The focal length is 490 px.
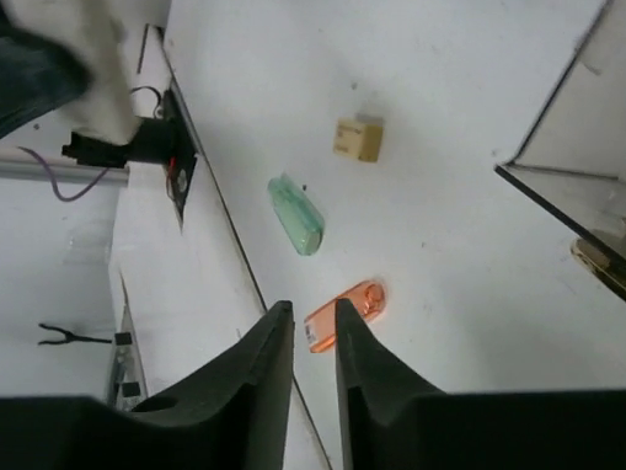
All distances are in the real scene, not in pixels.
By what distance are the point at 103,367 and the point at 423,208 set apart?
53.75 inches

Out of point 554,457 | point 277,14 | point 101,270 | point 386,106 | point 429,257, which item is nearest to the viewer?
point 554,457

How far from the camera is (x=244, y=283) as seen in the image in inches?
18.88

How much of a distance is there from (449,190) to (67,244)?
1046mm

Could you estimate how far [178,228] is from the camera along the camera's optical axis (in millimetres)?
683

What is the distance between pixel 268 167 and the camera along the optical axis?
0.44m

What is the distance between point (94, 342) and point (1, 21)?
52.92 inches

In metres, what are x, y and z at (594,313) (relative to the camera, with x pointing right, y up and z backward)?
(0.108, -0.030, -0.181)

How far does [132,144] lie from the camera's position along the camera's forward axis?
63.9 centimetres

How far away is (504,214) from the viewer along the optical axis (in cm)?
21.8

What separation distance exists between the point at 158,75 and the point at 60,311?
0.72m

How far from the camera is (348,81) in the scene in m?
0.33

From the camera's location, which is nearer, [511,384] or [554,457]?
[554,457]

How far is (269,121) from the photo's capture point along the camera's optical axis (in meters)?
0.44

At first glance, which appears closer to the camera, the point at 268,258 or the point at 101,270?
the point at 268,258

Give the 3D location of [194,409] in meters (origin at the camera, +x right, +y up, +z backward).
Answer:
(-0.017, -0.026, -0.071)

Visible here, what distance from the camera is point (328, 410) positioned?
34.5 centimetres

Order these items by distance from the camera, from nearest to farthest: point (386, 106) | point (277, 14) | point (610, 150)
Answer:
point (610, 150)
point (386, 106)
point (277, 14)

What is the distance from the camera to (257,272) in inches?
17.96

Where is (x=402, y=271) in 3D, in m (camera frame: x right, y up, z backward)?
(0.052, -0.021, -0.278)

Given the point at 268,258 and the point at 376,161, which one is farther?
the point at 268,258

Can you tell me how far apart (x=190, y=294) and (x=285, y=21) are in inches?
14.41

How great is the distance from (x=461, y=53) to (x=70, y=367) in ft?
4.61
